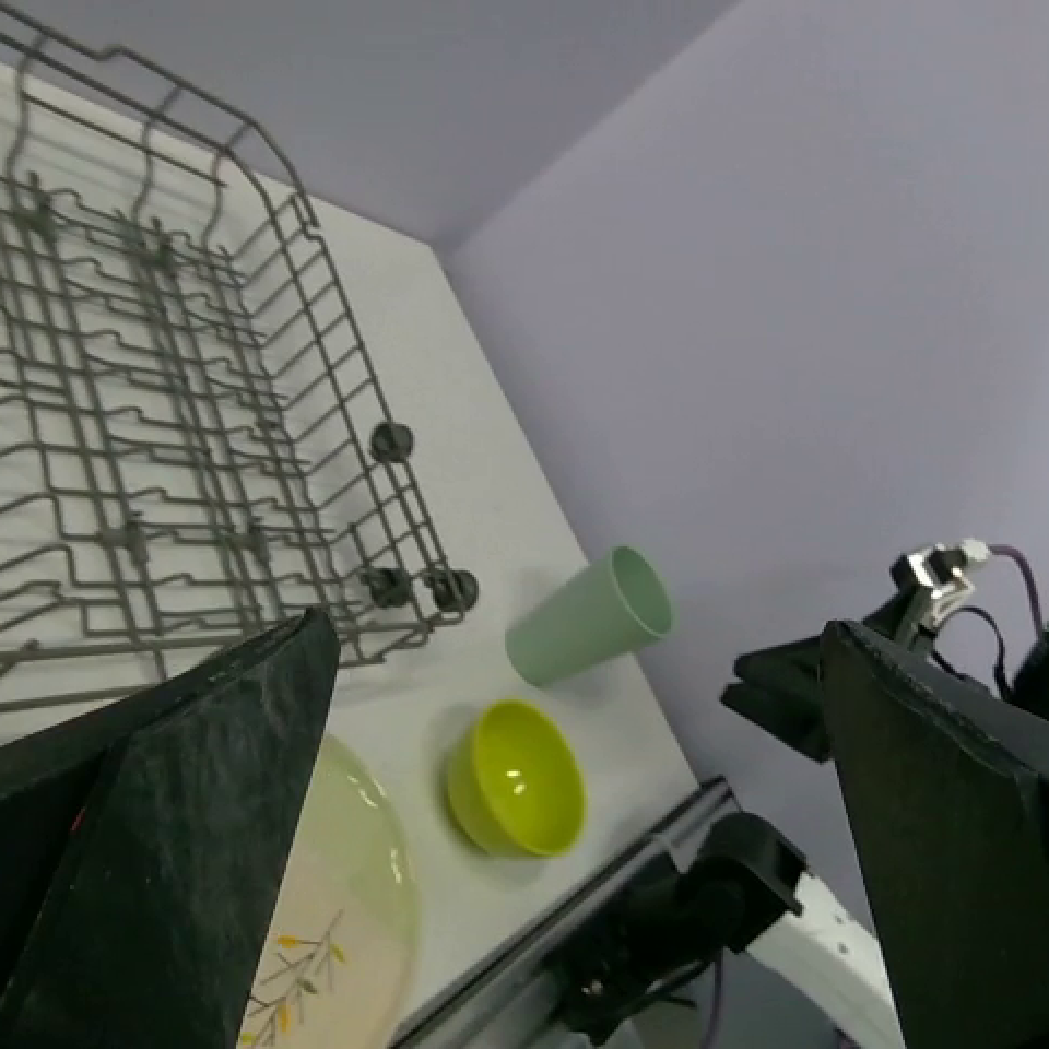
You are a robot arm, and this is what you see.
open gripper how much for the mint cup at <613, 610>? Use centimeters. 7.0
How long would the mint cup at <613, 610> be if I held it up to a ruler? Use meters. 0.144
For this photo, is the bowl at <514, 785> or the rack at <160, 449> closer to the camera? rack
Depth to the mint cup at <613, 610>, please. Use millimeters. 676
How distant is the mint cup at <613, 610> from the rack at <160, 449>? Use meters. 0.339
